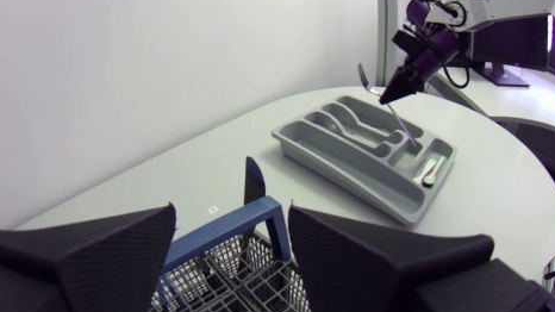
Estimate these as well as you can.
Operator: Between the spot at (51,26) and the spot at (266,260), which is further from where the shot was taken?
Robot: The spot at (51,26)
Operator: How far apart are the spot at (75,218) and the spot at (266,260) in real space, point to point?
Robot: 46.7 cm
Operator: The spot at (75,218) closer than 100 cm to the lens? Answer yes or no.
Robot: Yes
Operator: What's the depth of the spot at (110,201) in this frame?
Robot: 50.6 cm
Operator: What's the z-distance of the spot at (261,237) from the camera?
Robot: 29.0 cm
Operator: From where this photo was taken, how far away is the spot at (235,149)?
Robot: 65.0 cm
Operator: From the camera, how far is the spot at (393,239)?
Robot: 6.1 cm
